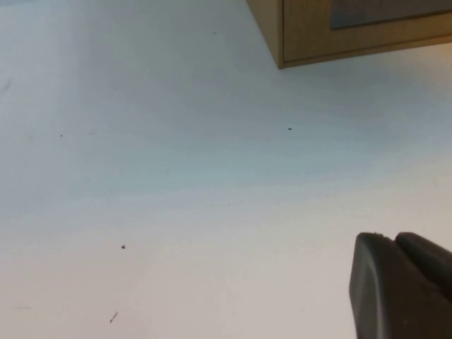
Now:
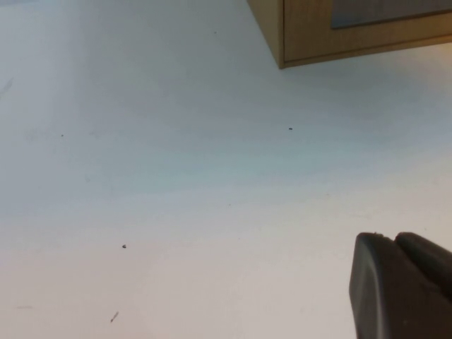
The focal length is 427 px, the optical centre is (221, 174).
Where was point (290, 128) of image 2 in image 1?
[289, 128]
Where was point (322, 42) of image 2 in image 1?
[322, 42]
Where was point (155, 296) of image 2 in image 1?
[153, 297]
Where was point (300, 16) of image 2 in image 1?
[300, 16]
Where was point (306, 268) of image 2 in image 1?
[306, 269]
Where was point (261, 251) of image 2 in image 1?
[260, 251]
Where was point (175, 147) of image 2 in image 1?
[174, 148]
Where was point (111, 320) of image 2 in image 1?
[110, 321]
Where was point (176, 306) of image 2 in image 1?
[175, 307]
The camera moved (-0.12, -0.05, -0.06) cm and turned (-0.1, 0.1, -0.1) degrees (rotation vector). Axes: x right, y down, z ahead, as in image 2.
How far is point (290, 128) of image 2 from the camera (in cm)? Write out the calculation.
Same point in image 1: (289, 128)
Lens distortion: small
Corrected for the turn = (289, 128) rotated by (0.1, -0.1, 0.1) degrees = (288, 127)
Shift in x = 288 - 290 = -2 px, too small to triangulate
Estimated depth ≈ 35.8 cm
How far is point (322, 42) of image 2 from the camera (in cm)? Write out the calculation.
Same point in image 1: (322, 42)
Lens distortion: small
Corrected for the turn = (322, 42) rotated by (0.1, -0.1, 0.1) degrees = (321, 41)
Shift in x = 321 - 322 = -1 px, too small to triangulate
Estimated depth ≈ 41.7 cm
